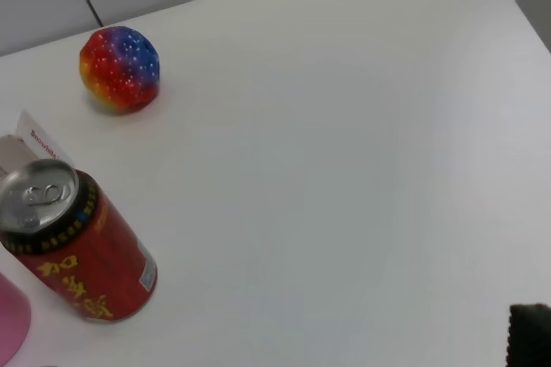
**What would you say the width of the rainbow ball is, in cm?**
6.4 cm

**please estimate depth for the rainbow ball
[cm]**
49.7 cm

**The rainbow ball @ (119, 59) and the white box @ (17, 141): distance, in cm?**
11.6 cm

